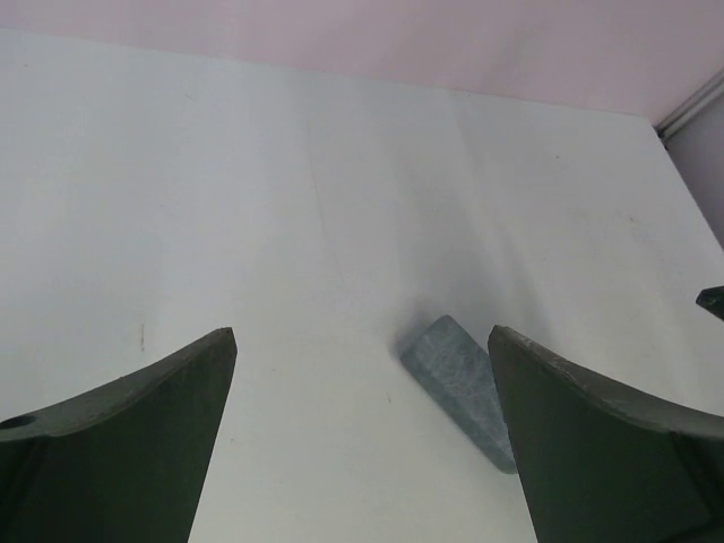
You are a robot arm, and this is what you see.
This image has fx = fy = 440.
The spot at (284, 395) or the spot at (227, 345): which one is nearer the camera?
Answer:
The spot at (227, 345).
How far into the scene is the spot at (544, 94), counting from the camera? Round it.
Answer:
0.73 metres.
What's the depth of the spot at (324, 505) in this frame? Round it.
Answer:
0.38 metres.
